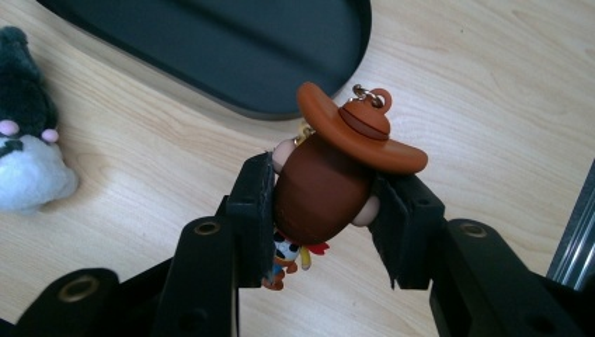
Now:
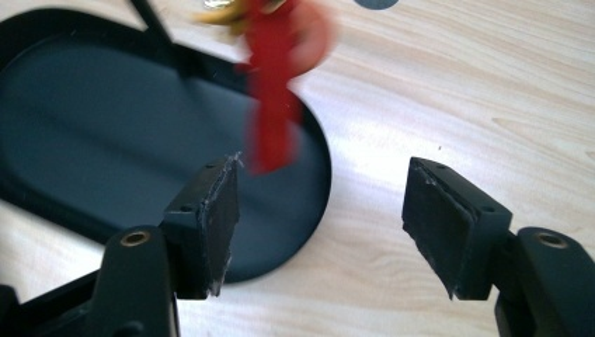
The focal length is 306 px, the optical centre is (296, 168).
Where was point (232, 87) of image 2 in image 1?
out of view
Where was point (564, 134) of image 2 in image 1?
[572, 31]
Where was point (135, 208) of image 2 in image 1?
[187, 50]
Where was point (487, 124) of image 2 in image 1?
[507, 15]
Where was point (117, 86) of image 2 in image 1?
out of view
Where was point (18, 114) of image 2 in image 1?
out of view
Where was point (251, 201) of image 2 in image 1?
[293, 55]
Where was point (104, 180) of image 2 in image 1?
[158, 21]
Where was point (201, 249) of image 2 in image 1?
on the gripper
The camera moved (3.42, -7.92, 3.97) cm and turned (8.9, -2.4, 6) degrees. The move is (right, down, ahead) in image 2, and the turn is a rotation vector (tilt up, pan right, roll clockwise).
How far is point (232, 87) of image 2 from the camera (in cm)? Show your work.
Match in image 1: out of view, so can't triangulate
Depth by eye ≈ 25.0 cm
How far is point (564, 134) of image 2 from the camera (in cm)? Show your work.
Match in image 1: (572, 31)
Lens distortion: small
With the camera's turn undone = (572, 31) rotated by (-8.9, 2.4, -6) degrees = (564, 53)
Parallax in y = 53 − 134 = -81 px
Pixels from centre = 53 − 168 = -115 px
Depth = (focal length × move down − pixels from centre × move ahead) / parallax = (306 × (-7.92) − (-115) × 3.97) / (-81) = (-2423.52 − (-456.55)) / (-81) = -1966.97 / (-81) = 24.3 cm
